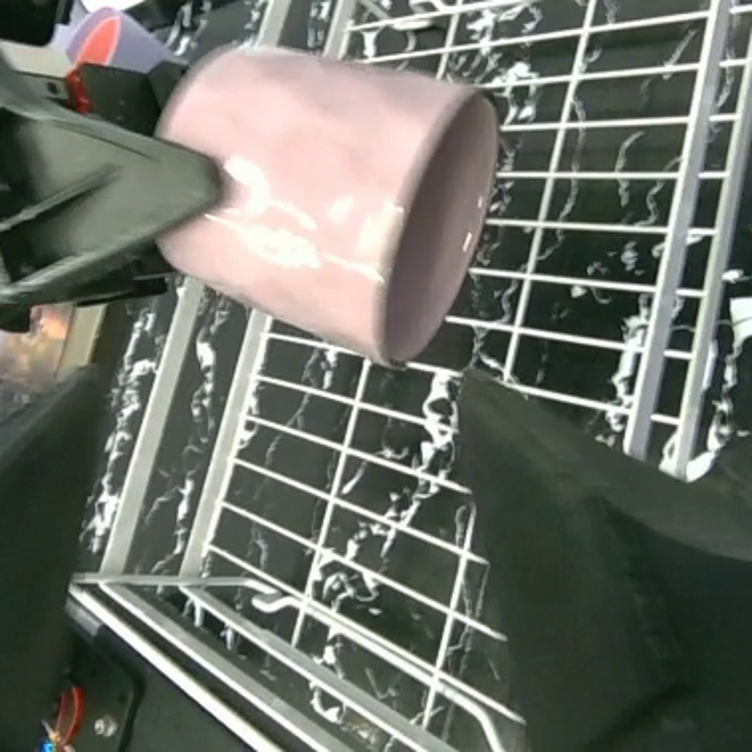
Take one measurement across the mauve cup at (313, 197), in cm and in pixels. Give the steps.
True span ≈ 8.0 cm
Endpoints: (273, 316), (358, 64)
Span in the image = √((358 - 273)² + (316 - 64)²) = 266 px
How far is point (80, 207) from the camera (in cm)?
24.8
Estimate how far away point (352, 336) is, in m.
0.225
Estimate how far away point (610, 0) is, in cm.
43.7
